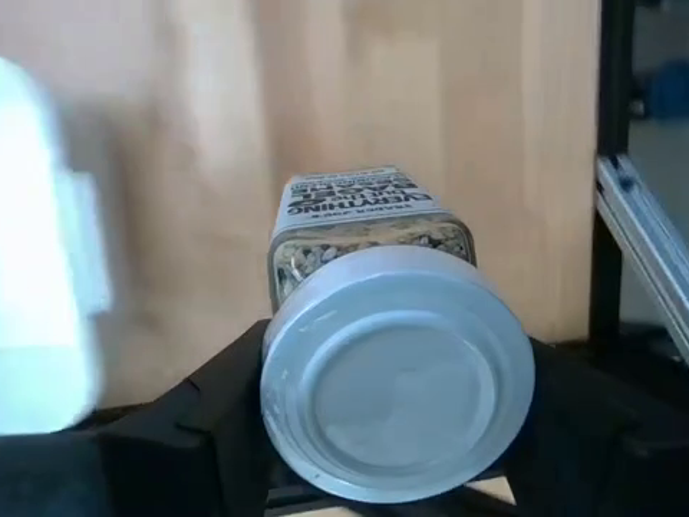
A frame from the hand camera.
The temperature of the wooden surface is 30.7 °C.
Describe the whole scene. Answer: A black gripper holds a seasoning jar by its lid, above a light wooden surface. A blurry, bright white object is at the left edge. On the right, past the edge of the wood, there are a black upright bar and a silver metal rail.
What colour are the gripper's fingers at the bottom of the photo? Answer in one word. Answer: Black
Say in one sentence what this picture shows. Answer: A gripper is holding a jar of everything bagel seasoning over a wooden surface.
Looking at this photo, what's the depth of the white cap at [396, 376]? [centimeters] Answer: 7.4
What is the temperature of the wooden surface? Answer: The wooden surface is at 30.7 °C.
